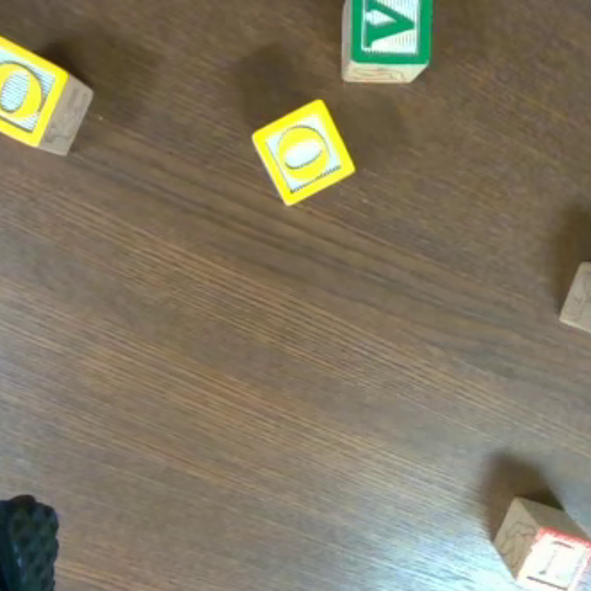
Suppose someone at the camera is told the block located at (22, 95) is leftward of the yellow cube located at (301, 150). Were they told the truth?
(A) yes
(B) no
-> A
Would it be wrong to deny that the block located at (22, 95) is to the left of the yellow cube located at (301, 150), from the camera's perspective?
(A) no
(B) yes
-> B
